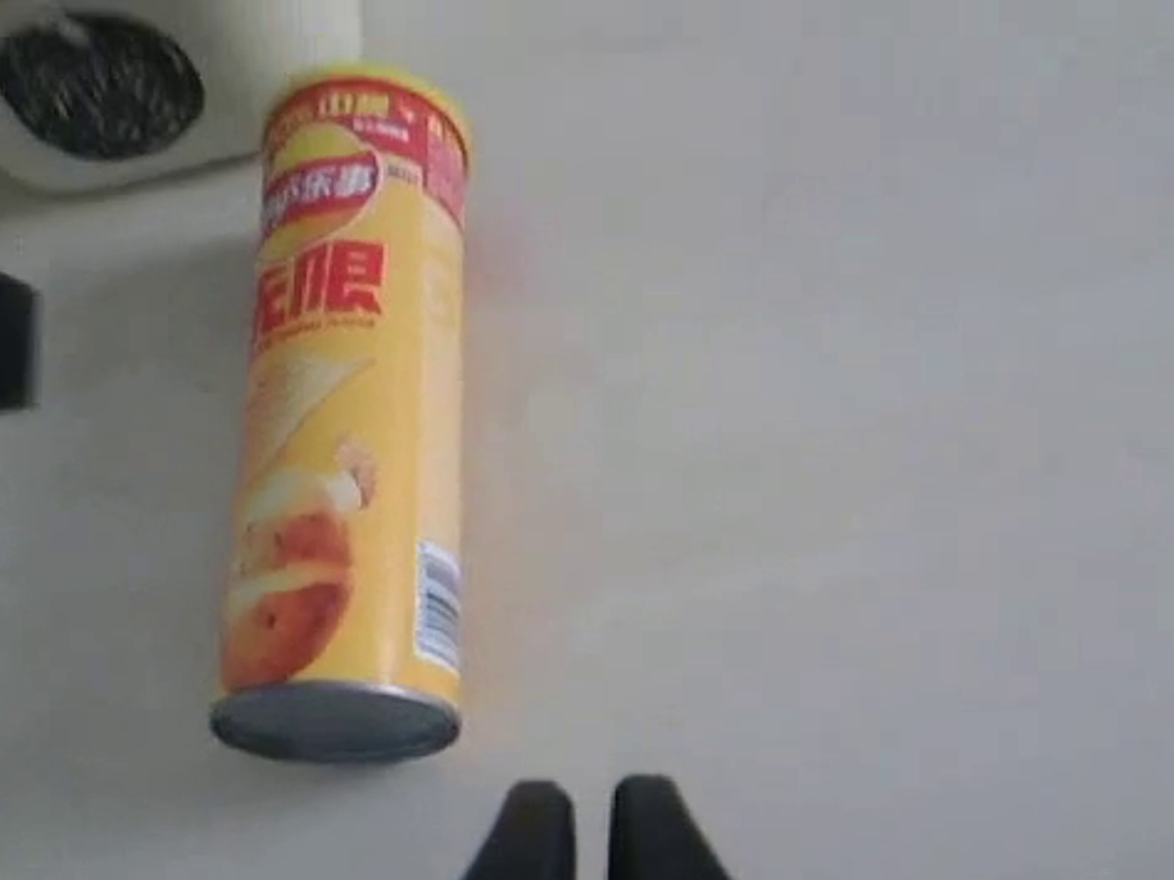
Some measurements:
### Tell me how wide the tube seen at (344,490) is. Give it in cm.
About 6.1 centimetres.

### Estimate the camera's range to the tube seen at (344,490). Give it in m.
Close to 0.331 metres.

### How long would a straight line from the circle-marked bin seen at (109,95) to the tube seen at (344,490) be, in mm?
Approximately 202 millimetres.

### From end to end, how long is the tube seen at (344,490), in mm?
Maybe 219 millimetres.

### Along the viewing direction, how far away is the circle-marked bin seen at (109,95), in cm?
Somewhere near 43.1 centimetres.

